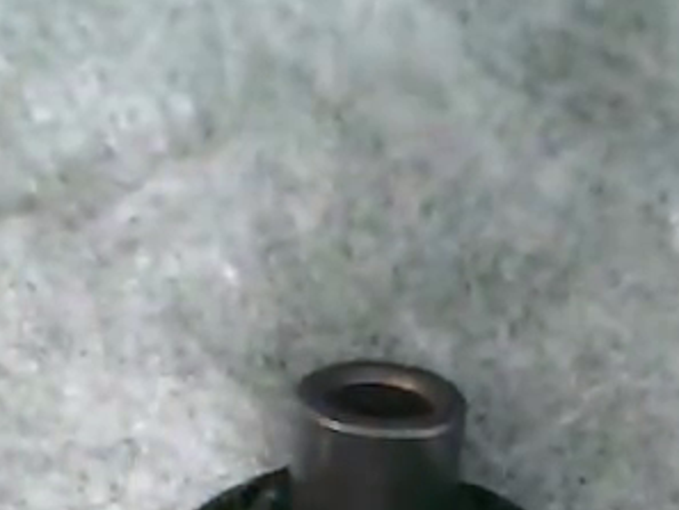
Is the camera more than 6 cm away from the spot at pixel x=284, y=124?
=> yep
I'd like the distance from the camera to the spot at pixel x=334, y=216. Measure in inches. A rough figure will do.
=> 4 in
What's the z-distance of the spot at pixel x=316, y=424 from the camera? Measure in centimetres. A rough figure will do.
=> 10 cm
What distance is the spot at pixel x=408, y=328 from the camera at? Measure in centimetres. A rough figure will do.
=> 12 cm
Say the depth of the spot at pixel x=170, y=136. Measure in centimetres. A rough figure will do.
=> 11 cm
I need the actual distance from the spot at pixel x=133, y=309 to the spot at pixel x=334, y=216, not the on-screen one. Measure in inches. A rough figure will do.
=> 1 in
